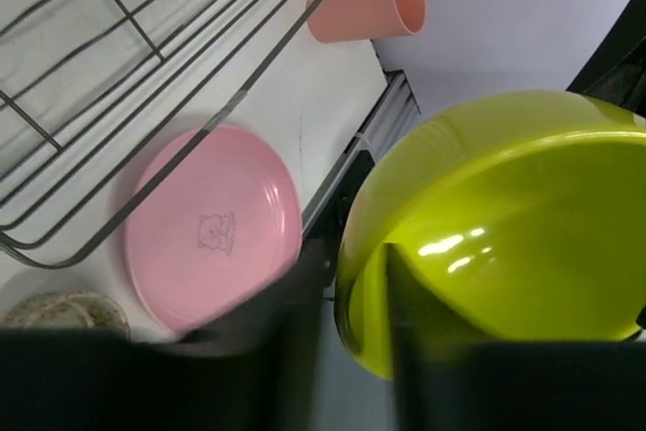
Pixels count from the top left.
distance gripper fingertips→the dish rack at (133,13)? Close to 32.9 cm.
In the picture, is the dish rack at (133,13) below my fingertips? No.
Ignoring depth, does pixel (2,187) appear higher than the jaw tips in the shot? Yes.
